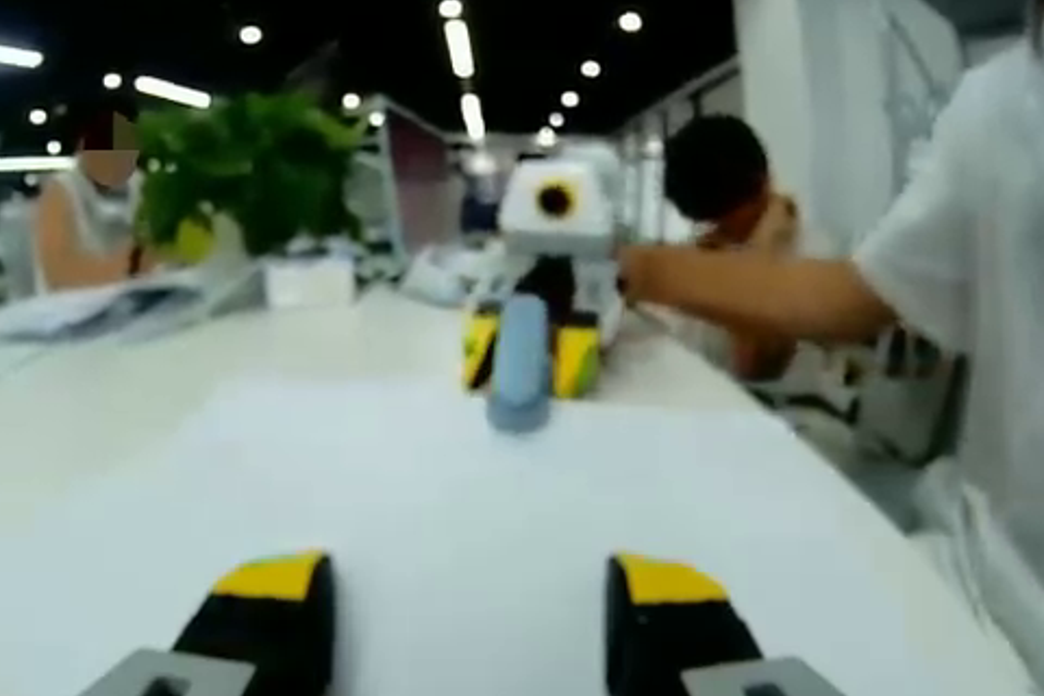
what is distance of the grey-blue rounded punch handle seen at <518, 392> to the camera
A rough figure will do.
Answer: ~19 cm
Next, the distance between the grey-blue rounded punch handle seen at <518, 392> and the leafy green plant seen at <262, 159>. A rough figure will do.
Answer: ~40 cm
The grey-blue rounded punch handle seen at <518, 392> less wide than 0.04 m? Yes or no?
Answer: Yes
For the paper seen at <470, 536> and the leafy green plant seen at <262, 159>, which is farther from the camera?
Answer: The leafy green plant
